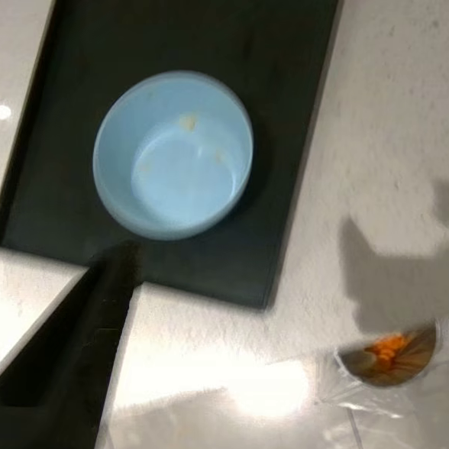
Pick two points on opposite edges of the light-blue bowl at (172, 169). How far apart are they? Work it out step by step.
Actual size ≈ 13.4 cm
Endpoints: (172, 72), (172, 239)
Size in the image = 239 - 72 = 167 px
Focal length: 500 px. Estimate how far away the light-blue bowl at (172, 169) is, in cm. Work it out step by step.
Depth = focal length × actual size / size in the image = 500 × 13.4 / 167 = 40.1 cm
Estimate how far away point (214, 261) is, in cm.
41.1
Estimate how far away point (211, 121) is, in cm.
41.4
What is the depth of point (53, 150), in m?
0.44
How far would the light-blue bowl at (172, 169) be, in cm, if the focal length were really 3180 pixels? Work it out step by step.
Depth = focal length × actual size / size in the image = 3180 × 13.4 / 167 = 255.2 cm
